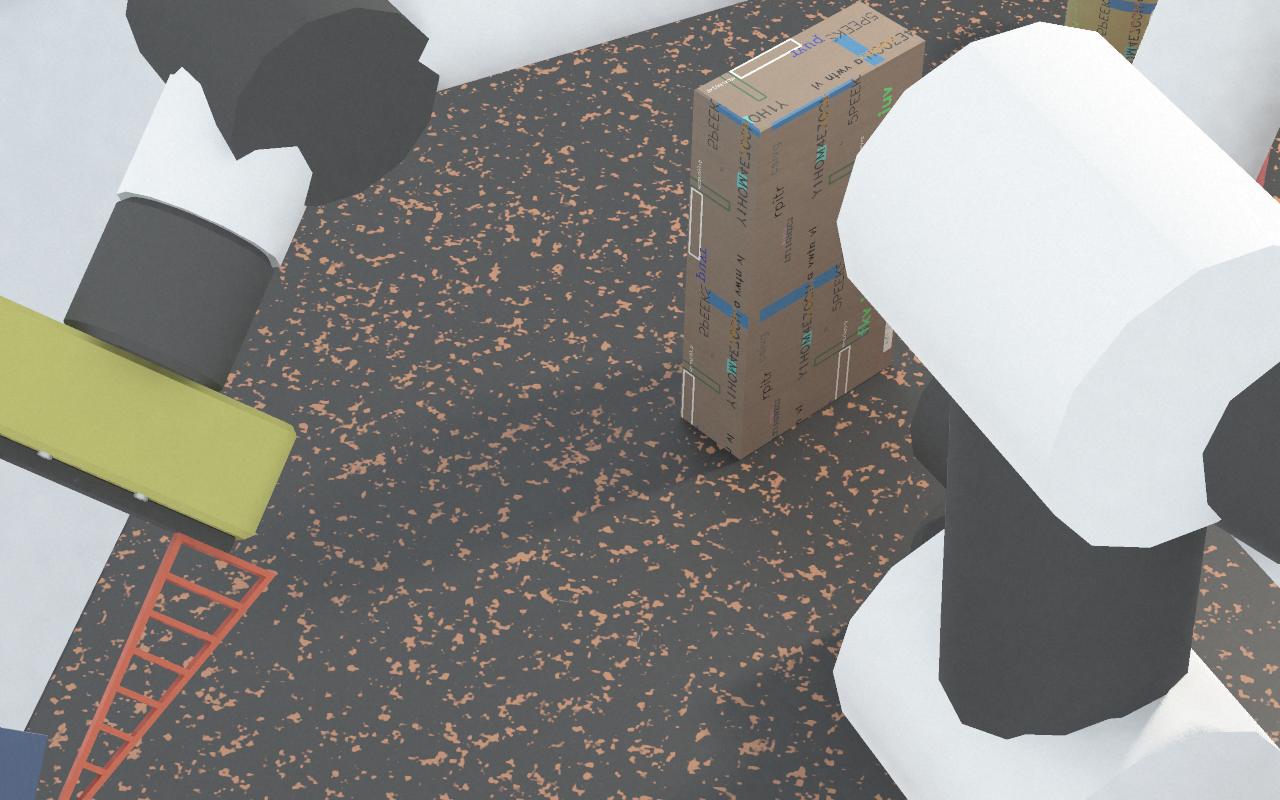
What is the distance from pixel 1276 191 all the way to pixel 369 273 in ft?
1.470

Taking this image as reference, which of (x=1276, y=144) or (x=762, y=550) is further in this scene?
(x=1276, y=144)

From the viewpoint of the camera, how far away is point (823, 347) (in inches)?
52.79

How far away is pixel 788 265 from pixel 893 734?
31.1 centimetres

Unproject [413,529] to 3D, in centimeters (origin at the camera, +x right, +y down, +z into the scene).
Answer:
(-9.7, 5.6, 130.5)

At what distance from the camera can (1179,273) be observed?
81.8cm

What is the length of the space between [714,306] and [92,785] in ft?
1.327

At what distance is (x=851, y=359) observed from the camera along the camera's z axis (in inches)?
53.68

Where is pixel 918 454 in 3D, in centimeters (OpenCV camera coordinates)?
(11.3, 2.2, 123.0)

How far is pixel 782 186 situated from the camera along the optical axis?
125.2 cm

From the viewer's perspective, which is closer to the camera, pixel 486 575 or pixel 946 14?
pixel 486 575

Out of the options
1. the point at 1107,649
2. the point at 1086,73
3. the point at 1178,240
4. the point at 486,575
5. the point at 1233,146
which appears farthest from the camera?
the point at 486,575

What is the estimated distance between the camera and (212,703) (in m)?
1.228

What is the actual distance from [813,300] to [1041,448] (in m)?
0.481

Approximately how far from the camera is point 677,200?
147.9cm

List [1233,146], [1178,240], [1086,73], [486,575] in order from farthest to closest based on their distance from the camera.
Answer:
[486,575] > [1233,146] > [1086,73] > [1178,240]

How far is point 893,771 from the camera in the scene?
1.043m

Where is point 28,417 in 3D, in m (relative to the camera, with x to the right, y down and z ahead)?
(-0.199, 0.006, 0.986)

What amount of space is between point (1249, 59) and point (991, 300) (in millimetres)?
279

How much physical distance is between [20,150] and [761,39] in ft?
4.745

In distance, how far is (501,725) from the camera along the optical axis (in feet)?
4.010

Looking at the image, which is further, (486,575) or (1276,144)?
(1276,144)

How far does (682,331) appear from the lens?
140.6 cm
